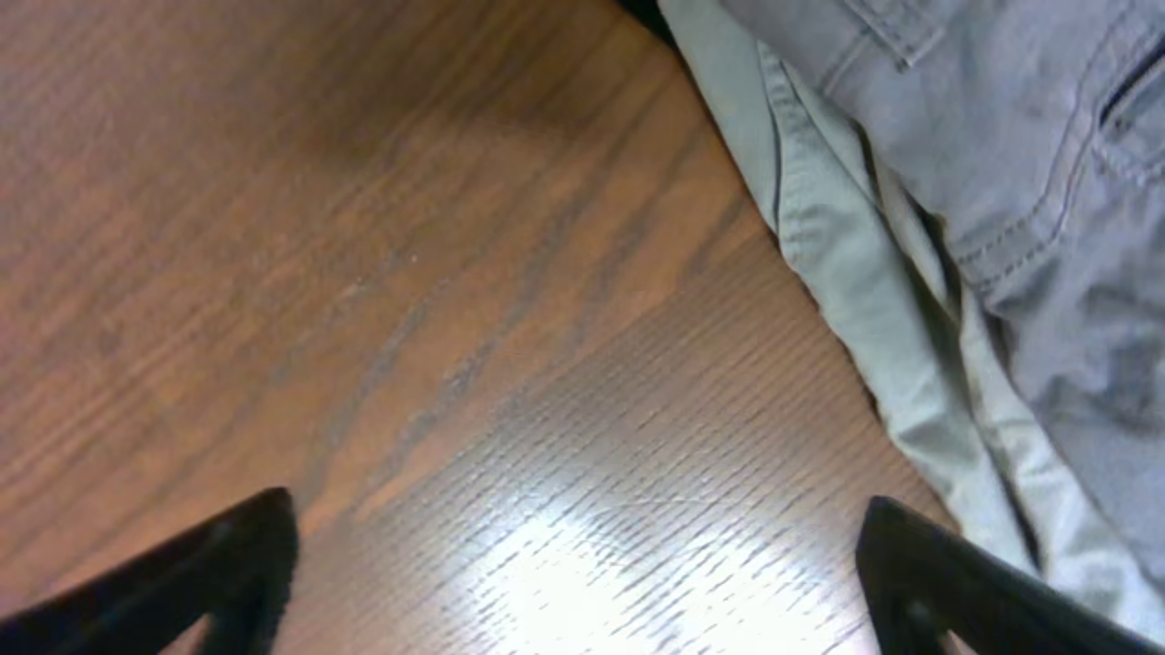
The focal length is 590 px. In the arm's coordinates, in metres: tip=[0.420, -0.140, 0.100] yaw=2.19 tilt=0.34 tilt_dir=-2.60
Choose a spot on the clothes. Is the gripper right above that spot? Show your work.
Clothes: pixel (947, 164)
Where the gripper would land: (569, 397)
Gap right in the image ≈ 0.088 m
Gap up in the image ≈ 0.070 m
Image right, in the arm's axes = (cos(yaw), sin(yaw)) = (cos(2.19), sin(2.19)) = (-0.580, 0.814)
Image up, in the arm's axes = (-sin(yaw), cos(yaw)) = (-0.814, -0.580)
Move = gap right × image right + gap up × image up = 0.088 × (-0.580, 0.814) + 0.070 × (-0.814, -0.580) = (-0.108, 0.031) m
Target = tip + move = (0.420, -0.140) + (-0.108, 0.031) = (0.312, -0.109) m
Length of the move = √((-0.108)² + 0.031²) = 0.112 m
Lined up (within 0.02 m)? 0.112 ≥ 0.02, so no
